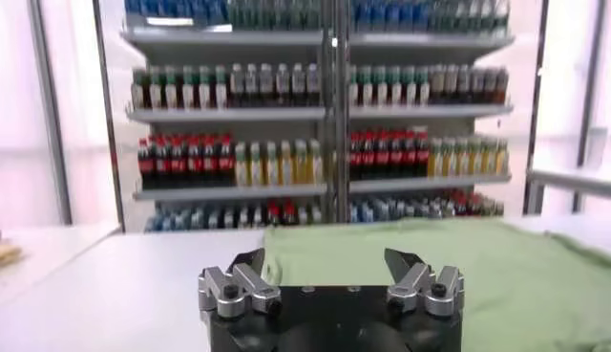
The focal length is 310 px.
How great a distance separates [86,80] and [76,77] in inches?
2.10

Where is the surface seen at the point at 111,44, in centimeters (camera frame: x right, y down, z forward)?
(-84.6, -57.6, 133.1)

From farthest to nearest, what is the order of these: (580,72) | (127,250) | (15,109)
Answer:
(580,72), (15,109), (127,250)

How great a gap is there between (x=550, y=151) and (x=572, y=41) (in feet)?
2.429

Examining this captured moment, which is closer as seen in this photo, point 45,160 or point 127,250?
point 127,250

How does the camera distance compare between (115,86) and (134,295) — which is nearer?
(134,295)

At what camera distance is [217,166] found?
3.926ft

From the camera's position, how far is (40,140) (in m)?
1.790

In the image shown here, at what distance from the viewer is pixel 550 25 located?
2.051 meters

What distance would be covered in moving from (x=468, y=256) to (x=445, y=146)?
91.5 centimetres

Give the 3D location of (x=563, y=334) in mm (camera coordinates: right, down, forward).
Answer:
(270, 163, 329)

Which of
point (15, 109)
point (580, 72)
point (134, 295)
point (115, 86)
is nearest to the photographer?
point (134, 295)

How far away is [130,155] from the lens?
142.6 centimetres

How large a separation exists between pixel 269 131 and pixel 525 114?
1.328 meters

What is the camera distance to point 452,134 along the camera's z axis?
155.3cm

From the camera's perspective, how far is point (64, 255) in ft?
1.676

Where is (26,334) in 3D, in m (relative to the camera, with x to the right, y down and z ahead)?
(-0.309, 0.169, 0.341)

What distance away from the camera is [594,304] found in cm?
37.8

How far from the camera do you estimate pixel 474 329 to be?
1.109ft

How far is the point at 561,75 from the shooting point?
83.93 inches

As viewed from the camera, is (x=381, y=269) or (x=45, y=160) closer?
(x=381, y=269)

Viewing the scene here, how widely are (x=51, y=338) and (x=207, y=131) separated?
112.3 centimetres

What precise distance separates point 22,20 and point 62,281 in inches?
77.49
